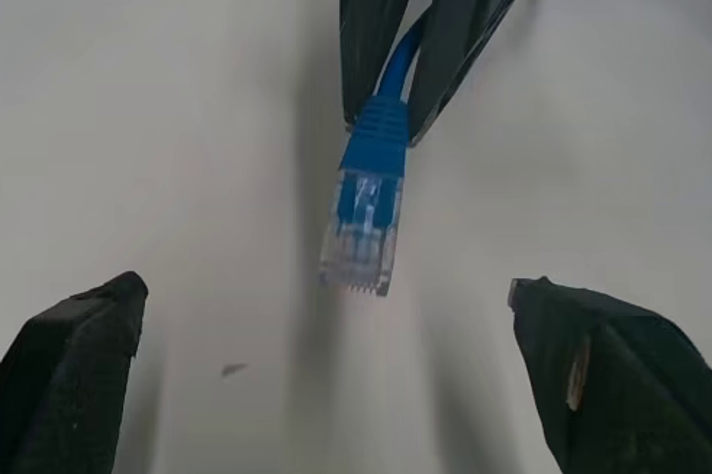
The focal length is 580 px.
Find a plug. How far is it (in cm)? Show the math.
Location: (361, 219)
Edges: (337, 184), (401, 198)
Size in pixels = sqrt((401 - 337)^2 + (198 - 184)^2) = 66 px
Real size: about 1.1 cm
Distance from the camera = focal length * real size / size in pixels = 580 * 1.1 / 66 = 9.7 cm
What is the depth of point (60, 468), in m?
0.07
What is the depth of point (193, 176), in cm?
18.4
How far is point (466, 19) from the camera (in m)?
0.10
